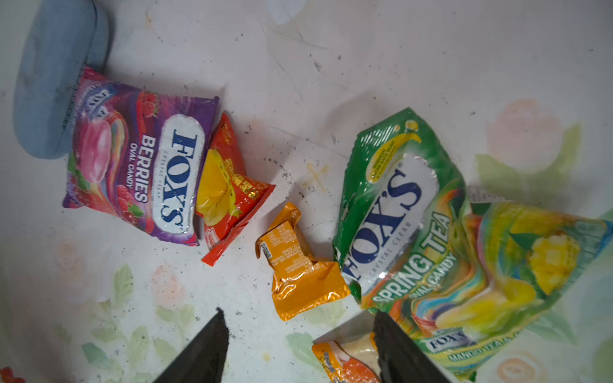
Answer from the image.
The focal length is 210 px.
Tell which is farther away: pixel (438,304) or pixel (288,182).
pixel (288,182)

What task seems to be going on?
The gripper seems to be reaching for one of the candy packets.

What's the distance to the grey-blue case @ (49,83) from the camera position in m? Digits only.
0.198

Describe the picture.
A gripper is over a pale floral surface with several colorful candy and snack packets and a grey-blue case.

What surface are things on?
A pale surface with a floral pattern

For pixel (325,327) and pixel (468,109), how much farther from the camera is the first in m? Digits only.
0.046

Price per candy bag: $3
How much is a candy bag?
$3 per bag

